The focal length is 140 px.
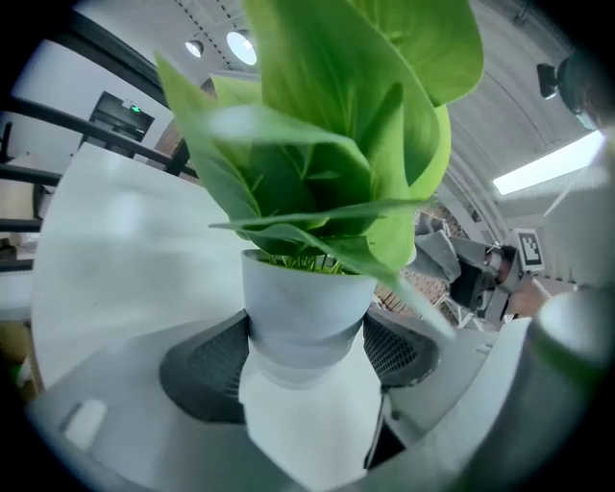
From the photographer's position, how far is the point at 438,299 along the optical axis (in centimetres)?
158.0

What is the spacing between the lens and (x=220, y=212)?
418 mm
